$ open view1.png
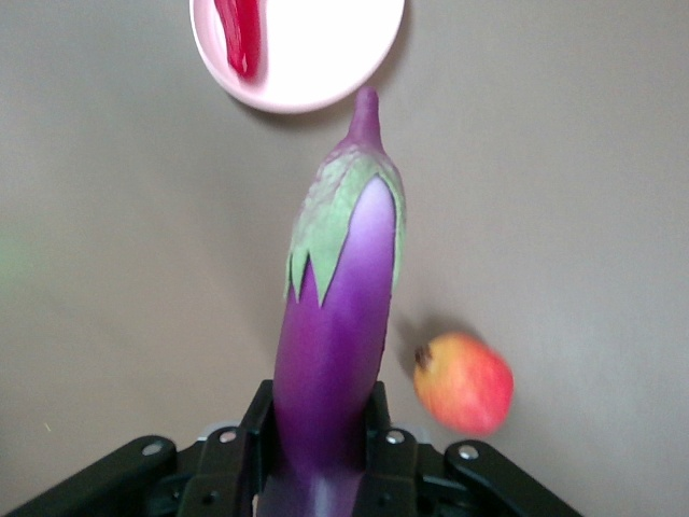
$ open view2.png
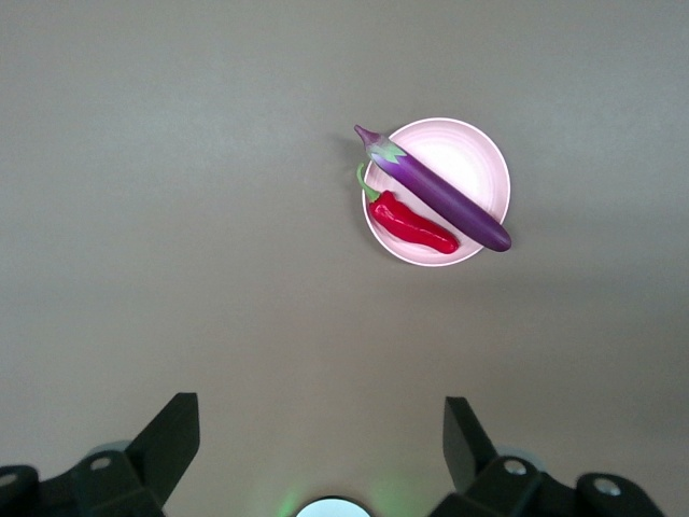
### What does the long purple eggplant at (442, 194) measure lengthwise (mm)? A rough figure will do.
246

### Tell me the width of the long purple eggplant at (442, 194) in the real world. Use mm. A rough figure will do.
38

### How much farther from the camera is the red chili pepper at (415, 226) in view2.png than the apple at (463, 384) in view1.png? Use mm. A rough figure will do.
251

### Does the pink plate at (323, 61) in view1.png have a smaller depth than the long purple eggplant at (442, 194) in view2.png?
yes

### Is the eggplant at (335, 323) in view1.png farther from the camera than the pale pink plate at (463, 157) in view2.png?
no

